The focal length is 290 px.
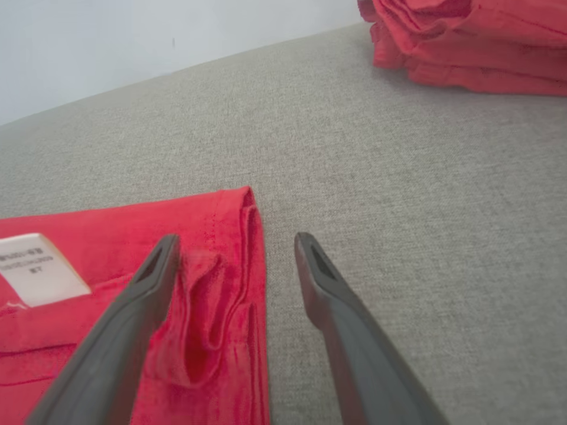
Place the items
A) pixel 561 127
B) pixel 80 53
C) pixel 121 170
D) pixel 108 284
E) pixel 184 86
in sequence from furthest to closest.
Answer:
pixel 80 53 → pixel 184 86 → pixel 121 170 → pixel 561 127 → pixel 108 284

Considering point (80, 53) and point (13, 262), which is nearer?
point (13, 262)

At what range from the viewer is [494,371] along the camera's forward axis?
94 mm

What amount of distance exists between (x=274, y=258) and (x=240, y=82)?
0.18m

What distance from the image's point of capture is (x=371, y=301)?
111 millimetres

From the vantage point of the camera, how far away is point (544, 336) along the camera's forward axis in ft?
0.32

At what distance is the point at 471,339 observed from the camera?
100 mm

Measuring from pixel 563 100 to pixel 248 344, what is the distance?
0.21 meters

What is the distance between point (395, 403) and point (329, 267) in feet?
0.14

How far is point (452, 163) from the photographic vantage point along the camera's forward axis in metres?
0.15

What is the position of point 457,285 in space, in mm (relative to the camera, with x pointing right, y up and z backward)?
(63, -27, -112)

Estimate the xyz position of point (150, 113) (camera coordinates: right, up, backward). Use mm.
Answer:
(-114, 85, -243)

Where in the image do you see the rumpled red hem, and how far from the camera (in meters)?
(211, 283), 0.115 meters

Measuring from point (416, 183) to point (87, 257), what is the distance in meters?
0.16

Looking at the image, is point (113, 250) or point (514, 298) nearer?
point (514, 298)

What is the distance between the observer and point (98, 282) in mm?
123

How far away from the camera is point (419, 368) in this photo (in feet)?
0.32

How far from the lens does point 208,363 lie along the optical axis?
9.9 centimetres
